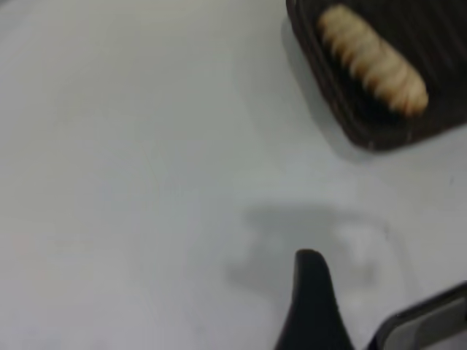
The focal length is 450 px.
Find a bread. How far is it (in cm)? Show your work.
Location: (372, 58)
Edges: (321, 15), (424, 109)
Span in pixels = sqrt((424 - 321)^2 + (109 - 15)^2) = 139 px
Physical span: about 14.3 cm
Depth = focal length * physical span / span in pixels = 450 * 14.3 / 139 = 46.3 cm
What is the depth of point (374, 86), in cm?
44.1
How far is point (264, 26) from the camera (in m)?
0.534
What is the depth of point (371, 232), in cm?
50.2
